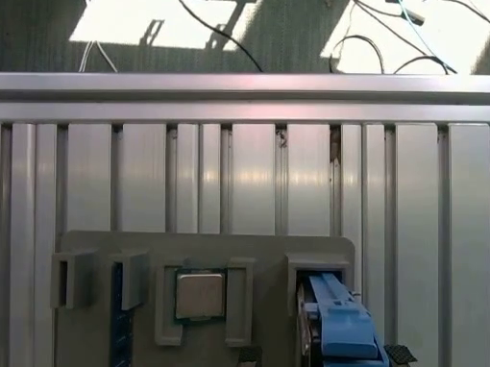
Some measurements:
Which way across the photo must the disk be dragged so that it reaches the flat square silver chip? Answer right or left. left
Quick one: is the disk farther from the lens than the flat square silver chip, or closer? closer
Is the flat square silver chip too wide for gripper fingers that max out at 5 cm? no
